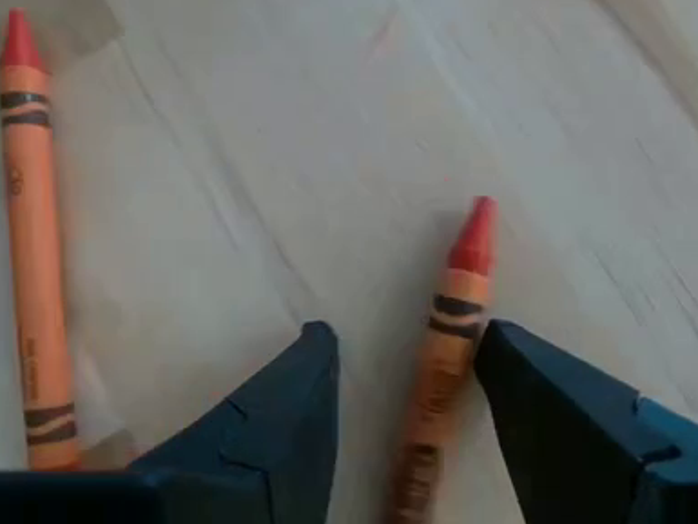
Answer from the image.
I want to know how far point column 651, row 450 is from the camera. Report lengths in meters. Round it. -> Roughly 0.06 meters from the viewpoint.
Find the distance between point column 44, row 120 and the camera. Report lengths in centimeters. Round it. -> Depth: 12 centimeters.
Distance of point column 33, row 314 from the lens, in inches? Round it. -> 4 inches from the camera.
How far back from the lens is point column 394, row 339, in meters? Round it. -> Close to 0.11 meters.
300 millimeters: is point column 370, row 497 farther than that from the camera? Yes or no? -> no
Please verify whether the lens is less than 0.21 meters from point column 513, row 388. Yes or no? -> yes
